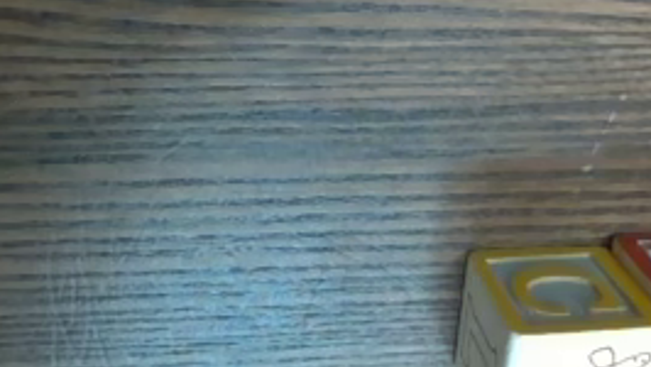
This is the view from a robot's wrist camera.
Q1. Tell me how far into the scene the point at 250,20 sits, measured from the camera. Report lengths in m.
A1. The camera is 0.135 meters from the point at 250,20.

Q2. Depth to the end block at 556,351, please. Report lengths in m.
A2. 0.136 meters, roughly.

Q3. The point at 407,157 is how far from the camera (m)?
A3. 0.149 meters or so.

